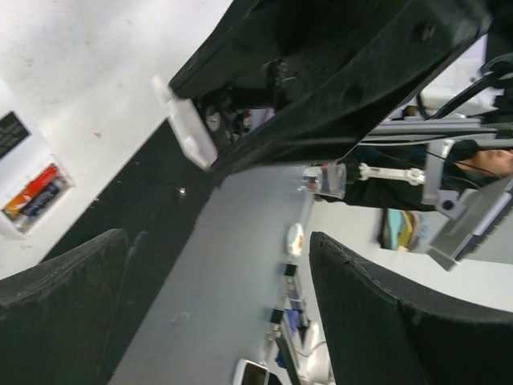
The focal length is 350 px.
If the gripper wants to line up with the orange battery, which way should it move laterally?
(A) right
(B) left
Answer:
B
What lateral direction should the gripper take to retreat from the black label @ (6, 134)?
(A) right
(B) left
Answer:
A
do the fingertips undershoot the black label when the gripper goes 5.3cm forward?
(A) Yes
(B) No
Answer:
A
